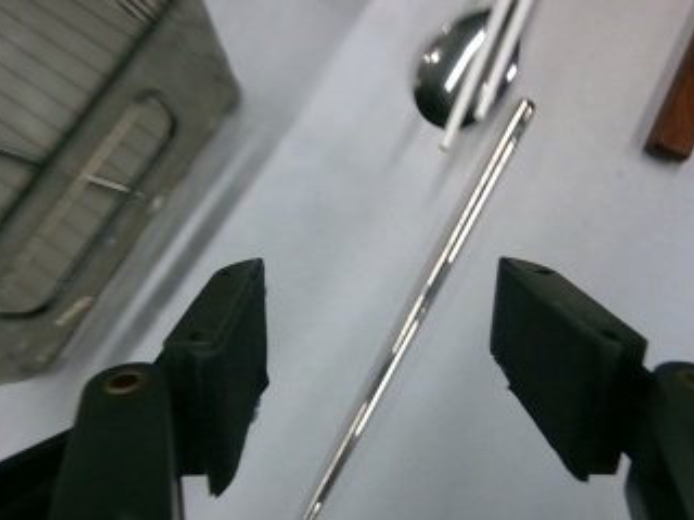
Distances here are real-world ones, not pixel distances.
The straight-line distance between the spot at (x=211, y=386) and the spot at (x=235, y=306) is 1.8 centimeters.
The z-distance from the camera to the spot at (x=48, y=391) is 18.9 centimeters.
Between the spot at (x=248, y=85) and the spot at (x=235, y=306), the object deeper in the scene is the spot at (x=248, y=85).
